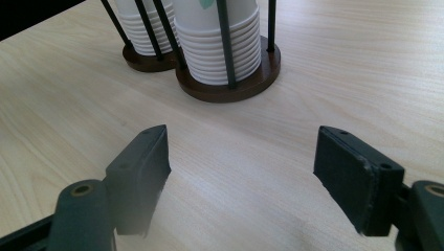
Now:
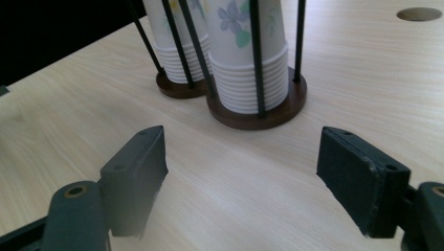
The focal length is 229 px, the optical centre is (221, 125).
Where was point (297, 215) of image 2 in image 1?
[266, 187]
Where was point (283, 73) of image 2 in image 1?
[254, 40]
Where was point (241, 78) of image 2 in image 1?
[208, 45]
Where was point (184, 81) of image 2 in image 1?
[152, 53]
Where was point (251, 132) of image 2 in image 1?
[222, 104]
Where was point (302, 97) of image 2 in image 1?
[275, 68]
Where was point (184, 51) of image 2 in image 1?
[149, 19]
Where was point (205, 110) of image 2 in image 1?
[175, 83]
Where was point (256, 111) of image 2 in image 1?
[226, 82]
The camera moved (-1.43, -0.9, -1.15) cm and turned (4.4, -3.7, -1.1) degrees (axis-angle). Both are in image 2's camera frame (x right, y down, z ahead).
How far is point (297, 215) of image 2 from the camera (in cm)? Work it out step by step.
In image 1: (266, 187)
Lens distortion: small
With the camera's turn undone = (266, 187) rotated by (-4.4, 3.7, 1.1) degrees = (281, 208)
Shift in x = 281 - 297 = -16 px
Pixels from centre = 281 - 221 = 60 px
Depth = (focal length * move right - pixels from centre * move ahead) / shift = (229 * (-1.43) - 60 * (-1.15)) / (-16) = (-327.47 - (-69)) / (-16) = -258.47 / (-16) = 16.2 cm
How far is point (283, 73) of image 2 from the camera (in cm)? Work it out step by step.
In image 1: (254, 40)
Lens distortion: small
With the camera's turn undone = (254, 40) rotated by (-4.4, 3.7, 1.1) degrees = (270, 59)
Shift in y = 59 - 73 = -14 px
Pixels from centre = 59 - 125 = -66 px
Depth = (focal length * move down - pixels from centre * move ahead) / shift = (229 * (-0.9) - (-66) * (-1.15)) / (-14) = (-206.1 - 75.9) / (-14) = -282 / (-14) = 20.1 cm
